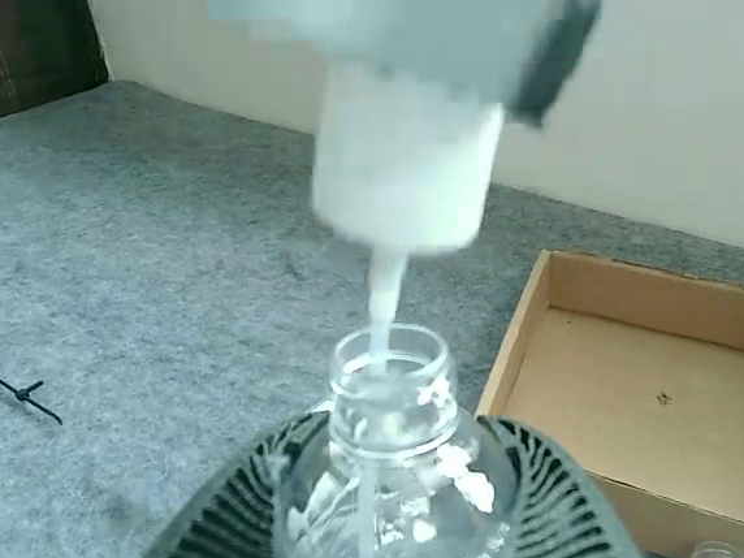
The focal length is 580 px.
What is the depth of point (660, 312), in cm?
34.9
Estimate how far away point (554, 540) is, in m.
0.087
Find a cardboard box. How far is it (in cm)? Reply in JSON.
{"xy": [680, 385], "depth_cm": 32.2}
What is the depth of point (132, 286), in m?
0.385
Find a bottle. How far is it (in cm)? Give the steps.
Position in the image: (394, 502)
Opposite edges: (282, 473), (514, 473)
Size in the image = 514 − 282 = 232 px
True size ≈ 4.0 cm
Depth = focal length × true size ÷ size in the image = 580 × 4.0 ÷ 232 = 10.0 cm
